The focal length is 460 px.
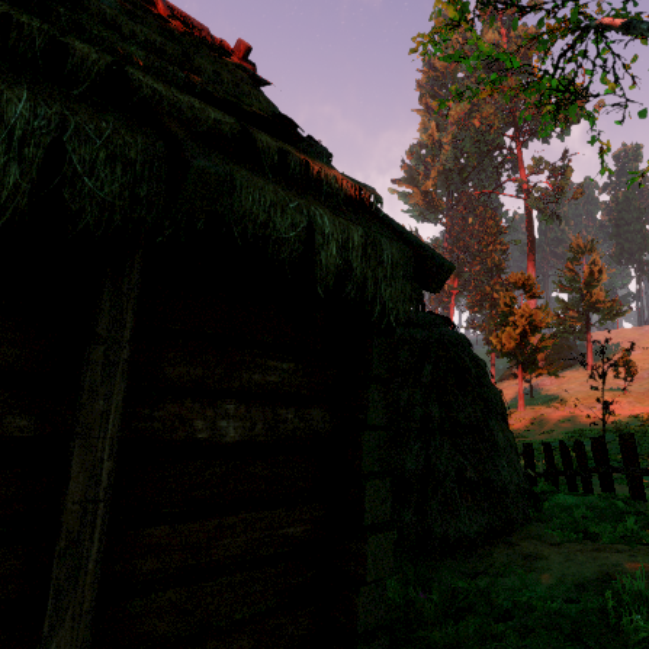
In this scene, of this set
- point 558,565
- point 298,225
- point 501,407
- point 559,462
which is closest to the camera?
point 298,225

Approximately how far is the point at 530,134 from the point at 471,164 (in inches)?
440

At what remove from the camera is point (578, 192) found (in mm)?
54558

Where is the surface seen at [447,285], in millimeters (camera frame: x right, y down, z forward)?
(18209, -5777, 65865)

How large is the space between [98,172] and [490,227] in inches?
2614

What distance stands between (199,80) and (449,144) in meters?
72.9

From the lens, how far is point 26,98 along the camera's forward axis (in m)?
2.32

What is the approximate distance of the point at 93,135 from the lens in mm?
2413

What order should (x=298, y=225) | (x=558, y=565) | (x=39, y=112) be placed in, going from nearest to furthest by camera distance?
(x=39, y=112), (x=298, y=225), (x=558, y=565)

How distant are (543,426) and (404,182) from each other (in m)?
53.9

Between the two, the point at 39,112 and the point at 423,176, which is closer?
the point at 39,112

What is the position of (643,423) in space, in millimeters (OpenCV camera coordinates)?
(19157, 5877, 25885)

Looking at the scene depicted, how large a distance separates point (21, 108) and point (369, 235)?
222 cm

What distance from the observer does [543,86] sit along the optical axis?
37.6ft

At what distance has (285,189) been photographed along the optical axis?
11.1 ft

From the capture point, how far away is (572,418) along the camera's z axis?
30.3 m

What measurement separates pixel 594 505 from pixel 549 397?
3903cm

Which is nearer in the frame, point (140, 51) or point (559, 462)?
point (140, 51)

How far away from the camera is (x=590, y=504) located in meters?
7.85

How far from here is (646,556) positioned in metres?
4.40

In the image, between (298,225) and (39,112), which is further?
(298,225)

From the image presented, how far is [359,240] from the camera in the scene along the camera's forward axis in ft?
11.6

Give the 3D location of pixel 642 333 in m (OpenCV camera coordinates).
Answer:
(45.28, 1.17, 61.41)
